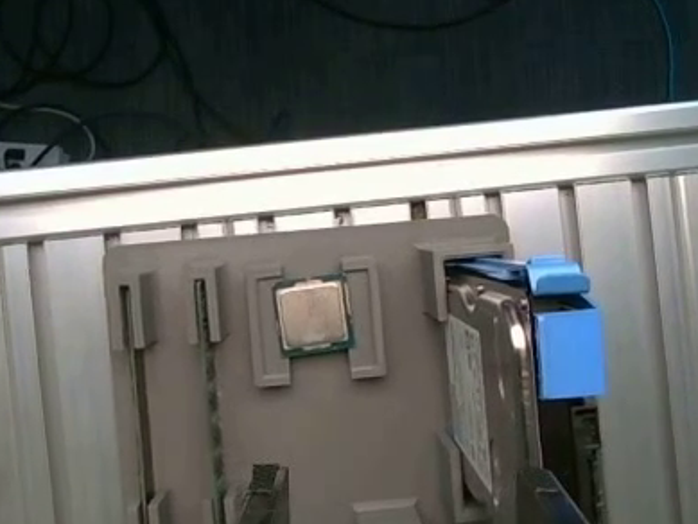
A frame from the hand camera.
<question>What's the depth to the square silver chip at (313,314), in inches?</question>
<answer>I'd estimate 13.8 in.</answer>
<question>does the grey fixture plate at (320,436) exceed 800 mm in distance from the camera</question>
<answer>no</answer>
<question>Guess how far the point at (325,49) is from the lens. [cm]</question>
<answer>I'd estimate 116.8 cm.</answer>
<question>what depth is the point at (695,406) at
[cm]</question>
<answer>Around 37.9 cm.</answer>
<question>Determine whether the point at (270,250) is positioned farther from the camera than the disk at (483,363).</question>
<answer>yes</answer>
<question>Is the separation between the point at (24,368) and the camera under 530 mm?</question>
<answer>yes</answer>
